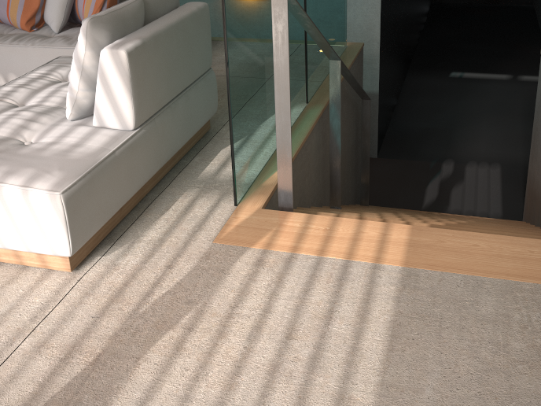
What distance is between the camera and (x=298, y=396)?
212 cm

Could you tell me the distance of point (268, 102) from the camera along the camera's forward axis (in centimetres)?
348

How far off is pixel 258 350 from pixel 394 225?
3.12 ft

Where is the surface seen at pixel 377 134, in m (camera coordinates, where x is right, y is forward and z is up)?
(1.09, 7.03, 0.69)

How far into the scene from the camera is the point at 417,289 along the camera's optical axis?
8.43 ft

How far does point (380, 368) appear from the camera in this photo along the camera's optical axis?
222 centimetres

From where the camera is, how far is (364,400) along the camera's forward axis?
2102mm

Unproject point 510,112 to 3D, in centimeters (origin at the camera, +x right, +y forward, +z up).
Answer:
(284, 813, 106)

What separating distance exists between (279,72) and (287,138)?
30 centimetres

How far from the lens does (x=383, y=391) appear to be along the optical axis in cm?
213

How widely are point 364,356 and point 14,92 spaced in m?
2.24

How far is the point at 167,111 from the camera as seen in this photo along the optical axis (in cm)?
330

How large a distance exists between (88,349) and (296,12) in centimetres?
169

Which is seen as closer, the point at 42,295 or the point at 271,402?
the point at 271,402

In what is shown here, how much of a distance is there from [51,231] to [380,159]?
195 inches

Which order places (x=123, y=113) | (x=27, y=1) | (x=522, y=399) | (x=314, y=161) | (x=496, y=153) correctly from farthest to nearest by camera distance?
1. (x=496, y=153)
2. (x=27, y=1)
3. (x=314, y=161)
4. (x=123, y=113)
5. (x=522, y=399)

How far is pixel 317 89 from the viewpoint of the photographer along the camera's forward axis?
4553mm

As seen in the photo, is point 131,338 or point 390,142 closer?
point 131,338

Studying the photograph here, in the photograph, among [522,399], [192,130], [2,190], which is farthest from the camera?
[192,130]

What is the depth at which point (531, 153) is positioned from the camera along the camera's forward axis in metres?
5.52

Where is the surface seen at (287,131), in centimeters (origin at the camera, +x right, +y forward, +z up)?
(7, 304, 31)

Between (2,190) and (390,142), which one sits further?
(390,142)

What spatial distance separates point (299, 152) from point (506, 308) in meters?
1.61
